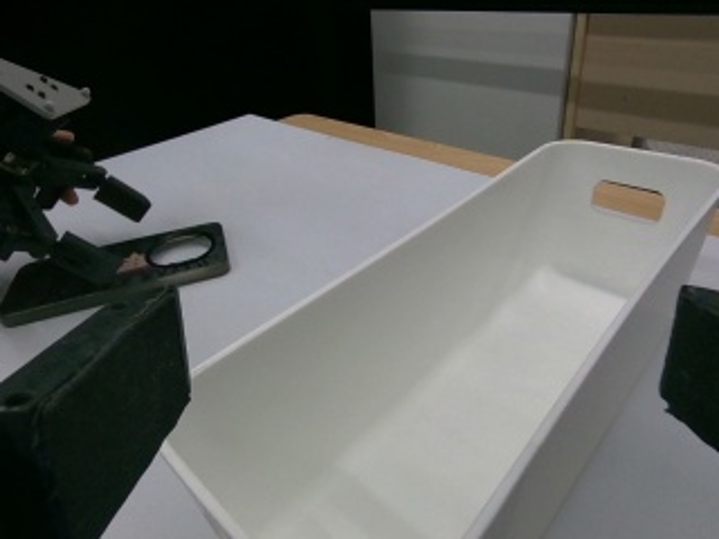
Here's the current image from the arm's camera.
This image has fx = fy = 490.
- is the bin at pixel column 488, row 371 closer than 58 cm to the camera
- Yes.
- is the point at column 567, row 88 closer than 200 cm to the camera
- Yes.
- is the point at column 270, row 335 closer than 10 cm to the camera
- No.
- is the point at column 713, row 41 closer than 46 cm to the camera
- No.
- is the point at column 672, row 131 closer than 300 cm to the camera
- Yes.
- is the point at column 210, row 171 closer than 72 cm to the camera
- Yes.
